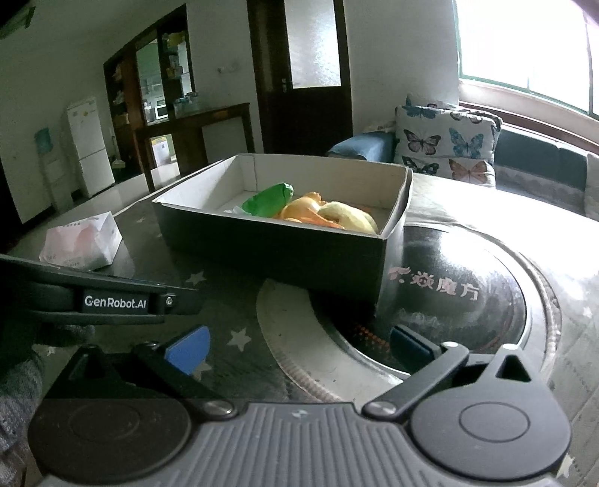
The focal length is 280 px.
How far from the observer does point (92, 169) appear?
307.5cm

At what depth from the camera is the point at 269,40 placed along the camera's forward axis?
1947 millimetres

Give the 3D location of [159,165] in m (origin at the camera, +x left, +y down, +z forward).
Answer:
(2.094, -1.411, 3.661)

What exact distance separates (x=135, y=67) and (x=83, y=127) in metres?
1.228

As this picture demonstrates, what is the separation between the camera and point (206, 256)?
0.318 metres

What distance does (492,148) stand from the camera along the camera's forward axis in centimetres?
122.2

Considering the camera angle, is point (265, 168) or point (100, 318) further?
point (265, 168)

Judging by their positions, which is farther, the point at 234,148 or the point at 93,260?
the point at 234,148

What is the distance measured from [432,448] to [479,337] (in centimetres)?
21.2

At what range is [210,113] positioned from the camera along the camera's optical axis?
1971 mm

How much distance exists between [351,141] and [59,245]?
4.430 ft

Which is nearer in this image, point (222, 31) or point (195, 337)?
point (195, 337)

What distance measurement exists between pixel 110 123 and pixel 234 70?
9.259 feet

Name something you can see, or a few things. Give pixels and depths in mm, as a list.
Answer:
- white tissue pack [82,244]: 312 mm
- green packet [268,200]: 277 mm
- round black cooker plate [449,285]: 261 mm

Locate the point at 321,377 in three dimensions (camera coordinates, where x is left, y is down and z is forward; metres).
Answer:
(-0.017, 0.087, 0.191)

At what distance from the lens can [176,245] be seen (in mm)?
337

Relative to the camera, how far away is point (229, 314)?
25.0 cm

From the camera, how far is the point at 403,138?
1452 mm
